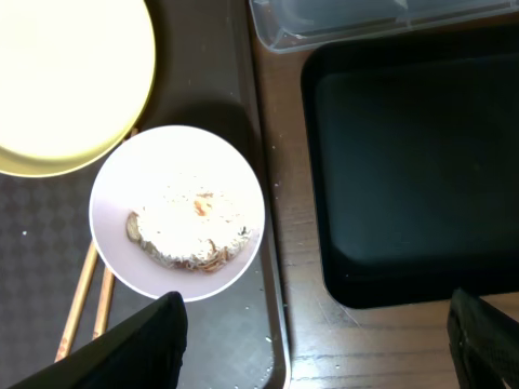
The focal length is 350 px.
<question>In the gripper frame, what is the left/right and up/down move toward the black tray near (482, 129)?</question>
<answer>I'd say 5.4 inches to the right and 0.1 inches up.</answer>
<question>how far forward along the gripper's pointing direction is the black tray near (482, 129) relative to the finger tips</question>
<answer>I'd say 8.1 inches.</answer>
